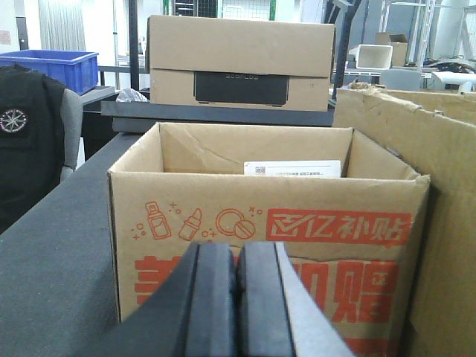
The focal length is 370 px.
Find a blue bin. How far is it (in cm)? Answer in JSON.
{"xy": [59, 67], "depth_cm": 153.2}
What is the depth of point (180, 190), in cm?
23.1
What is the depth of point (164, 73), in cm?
100.8
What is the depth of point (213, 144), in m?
0.38
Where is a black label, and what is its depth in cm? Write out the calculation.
Position in the image: (241, 89)
Endpoints: (194, 86), (287, 90)
Apparent span = sqrt((287 - 194)^2 + (90 - 86)^2) = 93 px
Physical span ≈ 26.0 cm
Distance from the camera = focal length * physical span / apparent span = 370 * 26.0 / 93 = 103.4 cm
